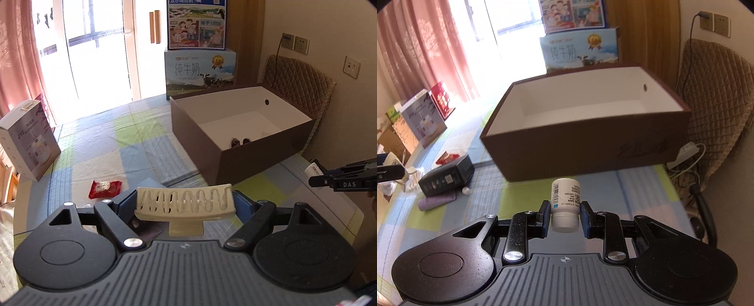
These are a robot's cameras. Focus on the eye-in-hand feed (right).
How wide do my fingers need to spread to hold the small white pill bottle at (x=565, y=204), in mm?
21
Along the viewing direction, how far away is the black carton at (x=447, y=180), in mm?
320
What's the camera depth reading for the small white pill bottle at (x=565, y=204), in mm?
125
